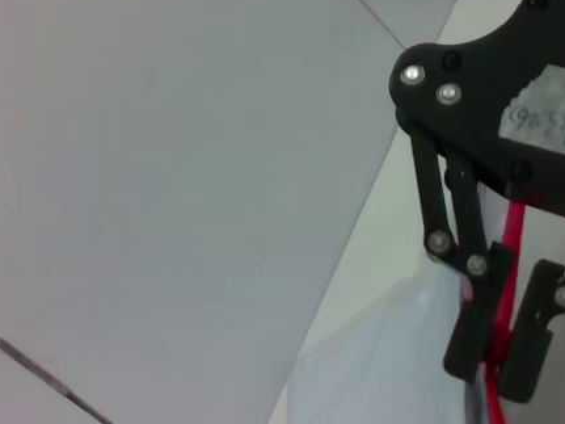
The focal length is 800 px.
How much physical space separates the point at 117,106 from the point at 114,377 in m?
0.151

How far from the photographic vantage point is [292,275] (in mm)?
529

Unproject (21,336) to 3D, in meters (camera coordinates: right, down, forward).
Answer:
(-0.131, 0.063, 0.408)

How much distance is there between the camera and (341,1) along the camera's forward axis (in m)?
0.592

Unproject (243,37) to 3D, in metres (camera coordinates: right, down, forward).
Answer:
(-0.026, -0.116, 0.527)

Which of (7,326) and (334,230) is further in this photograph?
(334,230)

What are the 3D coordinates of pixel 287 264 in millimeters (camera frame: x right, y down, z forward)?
(3, 35, 528)

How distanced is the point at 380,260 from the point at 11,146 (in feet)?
0.766

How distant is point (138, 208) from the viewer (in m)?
0.459

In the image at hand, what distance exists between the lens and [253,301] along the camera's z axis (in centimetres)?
50.5

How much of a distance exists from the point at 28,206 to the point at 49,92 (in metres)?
0.064

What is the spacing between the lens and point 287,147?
1.778ft

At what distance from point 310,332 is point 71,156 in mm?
195

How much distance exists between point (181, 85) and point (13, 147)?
0.379ft

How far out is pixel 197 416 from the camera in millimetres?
464

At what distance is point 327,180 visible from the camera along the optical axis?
56.1 cm

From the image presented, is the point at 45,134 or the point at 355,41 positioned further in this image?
the point at 355,41

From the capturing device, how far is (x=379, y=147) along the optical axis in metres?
0.600

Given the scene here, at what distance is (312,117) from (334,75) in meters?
0.042

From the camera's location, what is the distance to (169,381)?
18.01 inches
